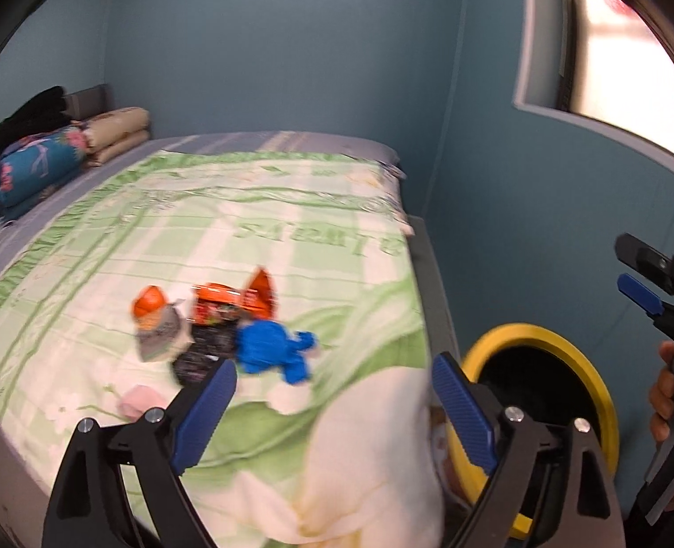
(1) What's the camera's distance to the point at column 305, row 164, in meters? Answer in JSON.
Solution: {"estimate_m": 0.824}
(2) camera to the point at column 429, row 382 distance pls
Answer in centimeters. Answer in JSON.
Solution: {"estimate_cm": 31.4}
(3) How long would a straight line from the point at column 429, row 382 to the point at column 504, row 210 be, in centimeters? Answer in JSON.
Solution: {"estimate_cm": 67.8}
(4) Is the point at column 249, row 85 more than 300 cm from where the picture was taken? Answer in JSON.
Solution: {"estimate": false}
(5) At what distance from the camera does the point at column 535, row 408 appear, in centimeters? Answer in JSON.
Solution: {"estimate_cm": 28.2}
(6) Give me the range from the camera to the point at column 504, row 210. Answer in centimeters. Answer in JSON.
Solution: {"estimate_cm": 73.0}
